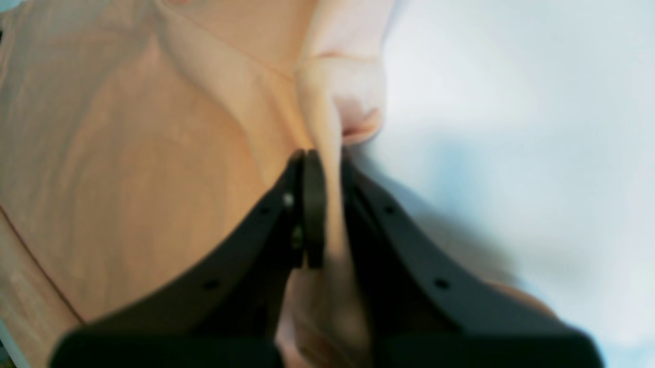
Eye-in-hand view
[request] What's the camera's distance to point (257, 26)? A rough figure will do. Write numbers in words.
[reply] one hundred forty-seven millimetres
[request] In this picture, how far from the camera is point (392, 250)? A rough figure will do. Write numbers in words.
[reply] seventy millimetres
[request] How far are point (515, 253) and point (265, 173) from each other? A rough figure will do. Write numbers in words.
[reply] one hundred eighteen millimetres
[request] in the picture how much farther away point (265, 173) is than point (344, 64)
A rough figure will do. Write numbers in words.
[reply] twenty-nine millimetres
